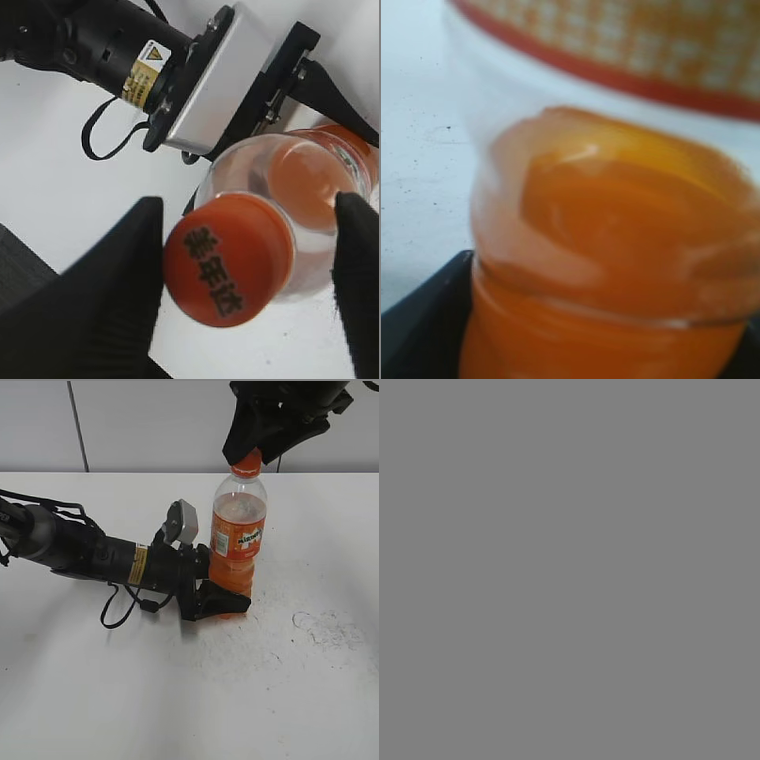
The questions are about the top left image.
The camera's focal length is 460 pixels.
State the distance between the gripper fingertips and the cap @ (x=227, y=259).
0.017 meters
